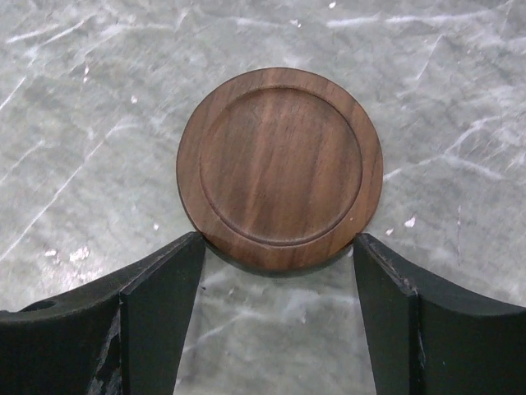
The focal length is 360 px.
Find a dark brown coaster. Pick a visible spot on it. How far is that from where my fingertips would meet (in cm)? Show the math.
Where the fingertips would meet: pixel (277, 241), depth ≈ 14.9 cm
Dark brown coaster: pixel (279, 156), depth ≈ 15.6 cm
Ahead = object depth - fingertip depth = 15.6 - 14.9 = 0.7 cm
Right of the fingertips ≈ 0.0 cm
Down from the fingertips ≈ -3.6 cm
Straight-line distance = sqrt(ahead^2 + right^2 + down^2) = sqrt(0.7^2 + 0.0^2 + (-3.6)^2) = 3.7 cm
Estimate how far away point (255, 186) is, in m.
0.153
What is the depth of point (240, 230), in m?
0.150
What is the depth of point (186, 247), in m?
0.126
